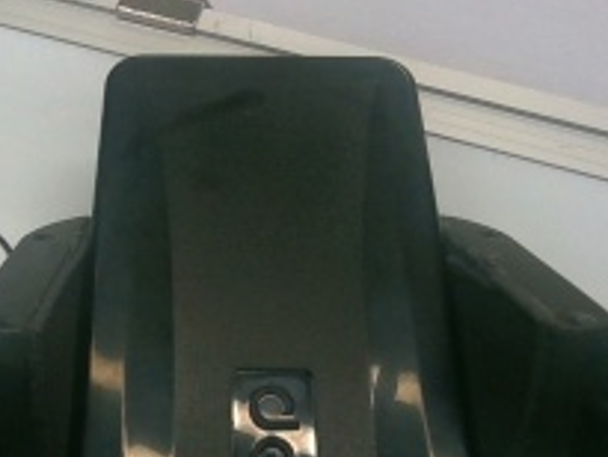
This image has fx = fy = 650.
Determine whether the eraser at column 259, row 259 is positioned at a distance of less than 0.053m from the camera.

no

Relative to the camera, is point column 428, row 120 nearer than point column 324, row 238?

no

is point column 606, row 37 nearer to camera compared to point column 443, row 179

no

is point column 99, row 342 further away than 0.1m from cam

no

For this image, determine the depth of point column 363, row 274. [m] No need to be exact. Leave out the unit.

0.08

